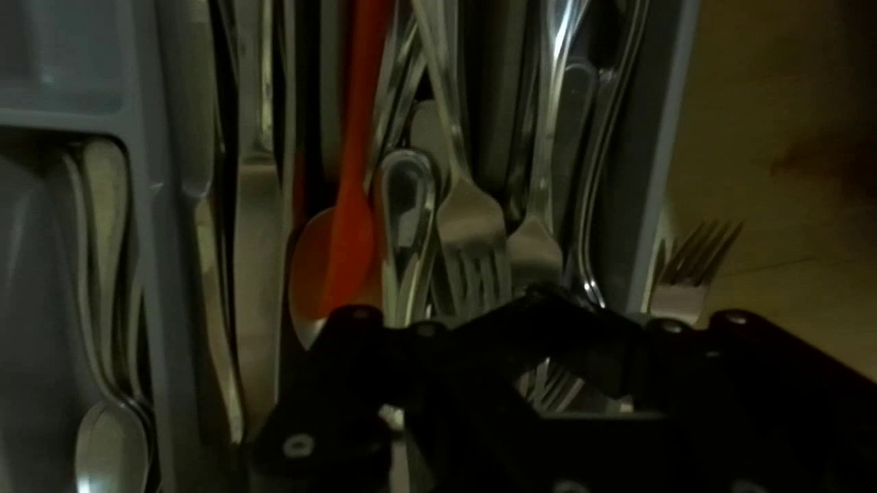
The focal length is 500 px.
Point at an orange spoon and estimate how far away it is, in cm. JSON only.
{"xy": [333, 257], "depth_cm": 19.5}
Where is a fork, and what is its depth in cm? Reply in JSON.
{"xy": [683, 279], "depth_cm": 24.0}
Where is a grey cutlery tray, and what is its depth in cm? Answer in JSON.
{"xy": [83, 67], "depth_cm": 20.1}
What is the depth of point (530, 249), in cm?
20.4
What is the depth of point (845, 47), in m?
0.22
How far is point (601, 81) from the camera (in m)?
0.20
